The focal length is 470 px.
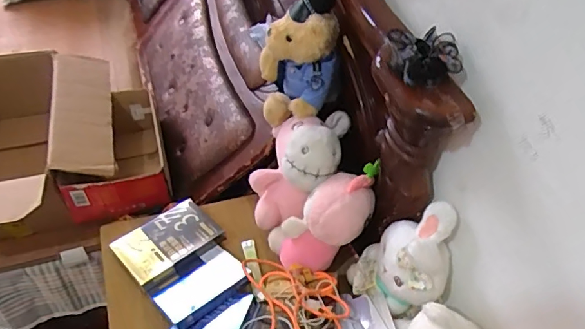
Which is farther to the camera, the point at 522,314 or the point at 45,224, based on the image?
the point at 45,224

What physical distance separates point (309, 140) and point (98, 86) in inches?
23.88

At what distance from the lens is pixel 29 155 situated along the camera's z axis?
1177 millimetres

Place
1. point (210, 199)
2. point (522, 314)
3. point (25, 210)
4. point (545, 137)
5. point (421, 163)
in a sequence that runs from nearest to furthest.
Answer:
point (545, 137) < point (522, 314) < point (421, 163) < point (25, 210) < point (210, 199)

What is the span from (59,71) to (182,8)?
39.1 centimetres

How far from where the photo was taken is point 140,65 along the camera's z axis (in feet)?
4.534

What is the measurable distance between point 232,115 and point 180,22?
18.58 inches

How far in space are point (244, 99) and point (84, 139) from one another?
344 mm

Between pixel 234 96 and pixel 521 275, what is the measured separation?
69.4 centimetres

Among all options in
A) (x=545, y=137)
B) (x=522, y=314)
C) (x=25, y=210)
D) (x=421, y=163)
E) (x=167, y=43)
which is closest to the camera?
(x=545, y=137)

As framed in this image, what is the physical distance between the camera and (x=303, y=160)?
0.788 meters

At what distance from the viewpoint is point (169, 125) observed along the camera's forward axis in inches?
46.48

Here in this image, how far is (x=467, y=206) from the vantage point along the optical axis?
2.110 ft

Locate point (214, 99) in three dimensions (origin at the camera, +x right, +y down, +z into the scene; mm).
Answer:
(-173, -142, 1062)

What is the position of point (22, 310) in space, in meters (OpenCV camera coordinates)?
(-0.619, 0.336, 1.050)

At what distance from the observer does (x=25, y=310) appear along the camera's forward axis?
3.452ft

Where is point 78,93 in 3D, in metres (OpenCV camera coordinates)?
(-0.485, -0.158, 1.085)

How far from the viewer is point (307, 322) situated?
0.706m

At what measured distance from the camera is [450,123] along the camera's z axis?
563 millimetres

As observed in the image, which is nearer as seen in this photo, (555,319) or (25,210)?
(555,319)

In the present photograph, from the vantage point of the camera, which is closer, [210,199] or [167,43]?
[210,199]

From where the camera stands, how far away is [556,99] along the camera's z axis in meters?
0.485

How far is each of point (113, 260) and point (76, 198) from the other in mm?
169
